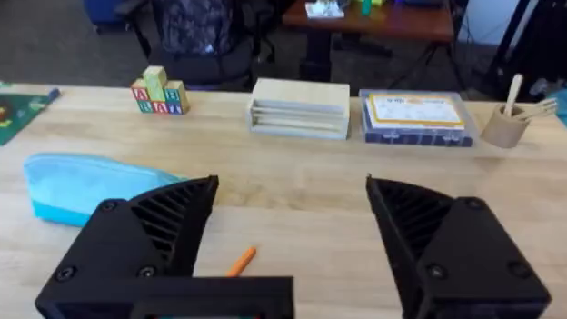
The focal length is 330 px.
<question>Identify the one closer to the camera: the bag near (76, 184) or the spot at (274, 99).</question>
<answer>bag near (76, 184)</answer>
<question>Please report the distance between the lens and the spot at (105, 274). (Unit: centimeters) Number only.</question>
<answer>10.7</answer>
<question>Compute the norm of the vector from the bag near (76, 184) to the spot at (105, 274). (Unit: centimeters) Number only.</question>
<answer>39.4</answer>
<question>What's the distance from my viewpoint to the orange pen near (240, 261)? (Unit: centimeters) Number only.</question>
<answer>42.0</answer>
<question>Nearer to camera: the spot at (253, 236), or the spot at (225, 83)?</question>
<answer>spot at (253, 236)</answer>
